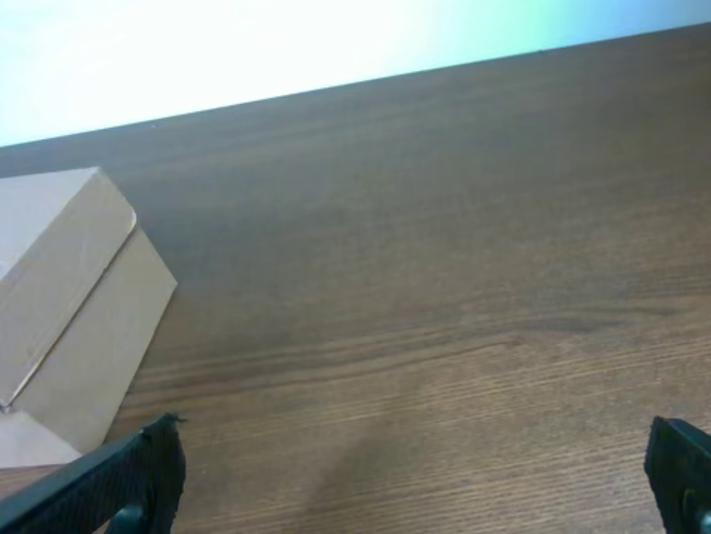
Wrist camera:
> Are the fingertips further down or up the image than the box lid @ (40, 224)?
down
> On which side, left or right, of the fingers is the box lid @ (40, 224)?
left
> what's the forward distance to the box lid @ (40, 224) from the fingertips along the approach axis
about 6.0 in
